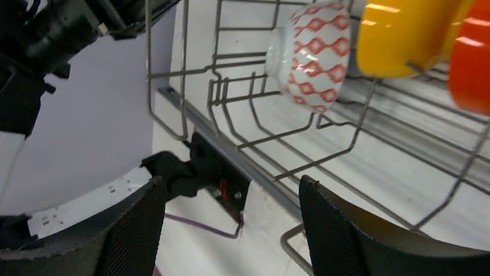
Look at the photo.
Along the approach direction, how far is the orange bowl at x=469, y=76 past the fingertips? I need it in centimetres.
6.5 cm
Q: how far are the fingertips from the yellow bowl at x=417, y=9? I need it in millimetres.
174 mm
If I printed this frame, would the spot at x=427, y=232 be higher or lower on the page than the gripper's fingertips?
Lower
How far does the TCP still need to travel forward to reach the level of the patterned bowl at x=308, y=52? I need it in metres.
0.160 m
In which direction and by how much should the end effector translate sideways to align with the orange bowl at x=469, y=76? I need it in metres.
Right 0.139 m
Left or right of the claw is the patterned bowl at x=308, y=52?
Right
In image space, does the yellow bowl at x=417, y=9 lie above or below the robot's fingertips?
Above
